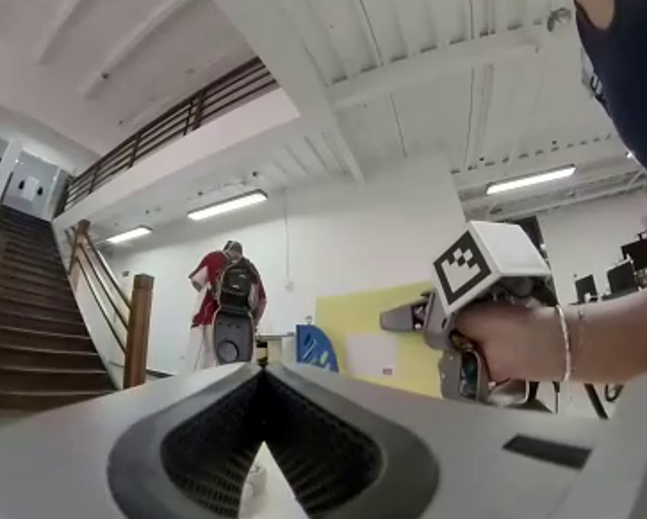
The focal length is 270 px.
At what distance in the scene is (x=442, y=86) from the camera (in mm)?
2031

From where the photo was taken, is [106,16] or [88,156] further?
[88,156]

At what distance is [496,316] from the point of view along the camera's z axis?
233 mm

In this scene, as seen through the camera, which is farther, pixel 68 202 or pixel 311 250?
pixel 68 202

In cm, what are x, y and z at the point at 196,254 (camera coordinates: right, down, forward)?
(-190.3, -5.3, 376.9)

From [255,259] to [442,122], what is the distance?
2661 millimetres

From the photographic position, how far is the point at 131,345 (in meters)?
2.053

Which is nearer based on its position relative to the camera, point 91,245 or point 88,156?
point 91,245

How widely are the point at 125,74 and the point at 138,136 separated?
3209mm

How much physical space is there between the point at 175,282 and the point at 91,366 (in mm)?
1923

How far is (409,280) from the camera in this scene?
2.712 meters

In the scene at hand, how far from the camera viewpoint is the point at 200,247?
3.774 meters

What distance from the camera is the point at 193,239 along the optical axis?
3.866 m

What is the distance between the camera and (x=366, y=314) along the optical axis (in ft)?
1.293

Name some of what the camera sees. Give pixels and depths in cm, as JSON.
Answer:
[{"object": "blue holder", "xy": [314, 348], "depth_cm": 43.4}, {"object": "folder", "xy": [376, 337], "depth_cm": 37.2}]

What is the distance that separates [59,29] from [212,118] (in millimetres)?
5185

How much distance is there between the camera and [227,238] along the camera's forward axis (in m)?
3.634

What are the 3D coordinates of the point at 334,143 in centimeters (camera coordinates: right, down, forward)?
(12.4, -104.4, 232.3)
